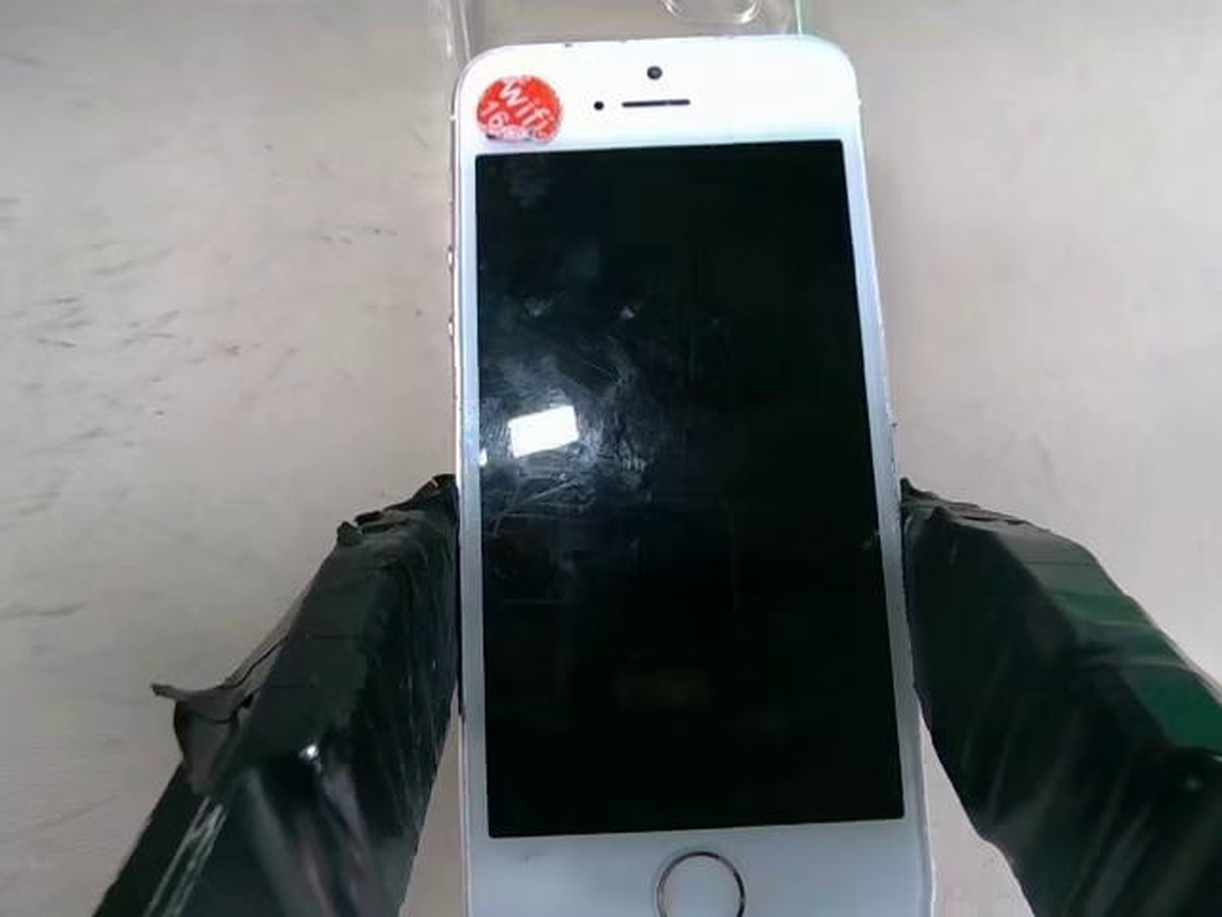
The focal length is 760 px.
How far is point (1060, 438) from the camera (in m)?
0.120
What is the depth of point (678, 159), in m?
0.099
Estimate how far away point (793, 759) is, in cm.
8.7
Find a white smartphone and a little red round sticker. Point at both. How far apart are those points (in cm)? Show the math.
White smartphone: at (690, 702), depth ≈ 8.8 cm
Little red round sticker: at (520, 106), depth ≈ 9.9 cm
Offset across the image ≈ 7.8 cm
Depth offset = 9.9 − 8.8 = 1.1 cm
Straight-line distance = √(offset across the image² + depth offset²) = √(7.8² + 1.1²) = 7.9 cm
